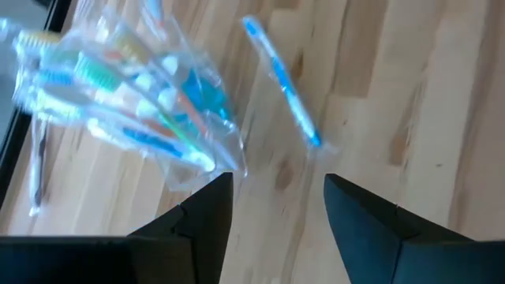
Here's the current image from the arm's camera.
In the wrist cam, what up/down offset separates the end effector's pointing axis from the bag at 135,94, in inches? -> 1 in up.
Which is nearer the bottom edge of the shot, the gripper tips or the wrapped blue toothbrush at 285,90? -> The gripper tips.
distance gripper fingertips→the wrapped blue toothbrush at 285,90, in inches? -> 8 in.
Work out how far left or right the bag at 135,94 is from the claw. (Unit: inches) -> 4 in left.
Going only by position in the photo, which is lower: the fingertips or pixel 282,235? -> Pixel 282,235.
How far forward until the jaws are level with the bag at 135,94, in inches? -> 4 in.
